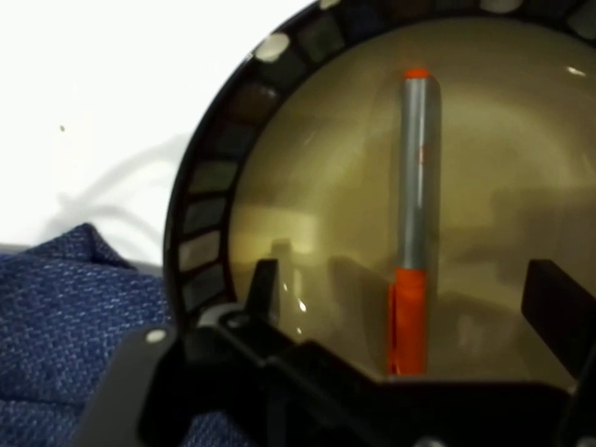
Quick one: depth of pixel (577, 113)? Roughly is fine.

Roughly 17 centimeters.

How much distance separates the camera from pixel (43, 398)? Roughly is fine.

Roughly 21 centimeters.

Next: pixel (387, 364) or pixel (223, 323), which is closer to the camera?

Pixel (223, 323).

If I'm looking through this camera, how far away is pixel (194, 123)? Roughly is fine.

Roughly 20 centimeters.

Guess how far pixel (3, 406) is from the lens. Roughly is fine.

Roughly 20 centimeters.

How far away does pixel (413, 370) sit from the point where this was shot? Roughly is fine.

Roughly 20 centimeters.

